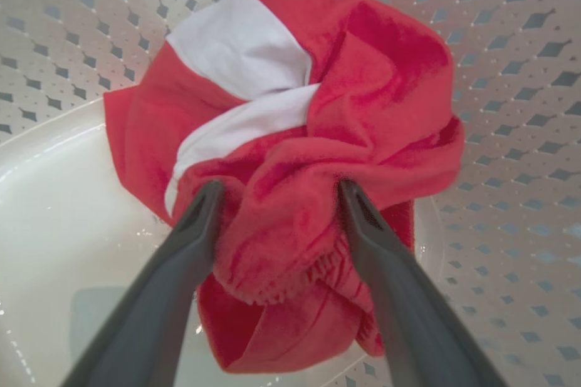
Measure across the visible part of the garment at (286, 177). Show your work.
Real size ~ 14.2 cm
Edges: (141, 200), (461, 151)
Size in pixels = sqrt((461 - 141)**2 + (200 - 151)**2) = 324 px
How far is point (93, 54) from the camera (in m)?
0.126
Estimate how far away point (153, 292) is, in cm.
6.6
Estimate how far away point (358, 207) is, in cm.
8.9
